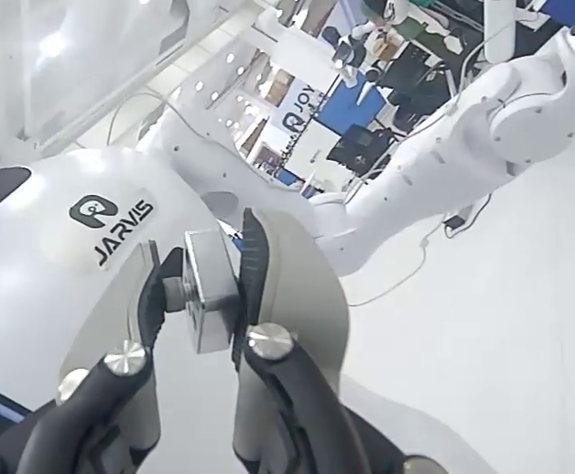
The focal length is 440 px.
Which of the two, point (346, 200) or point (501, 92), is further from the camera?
point (346, 200)
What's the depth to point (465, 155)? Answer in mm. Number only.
550
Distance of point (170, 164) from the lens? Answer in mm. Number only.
511
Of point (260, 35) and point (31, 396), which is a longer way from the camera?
point (260, 35)
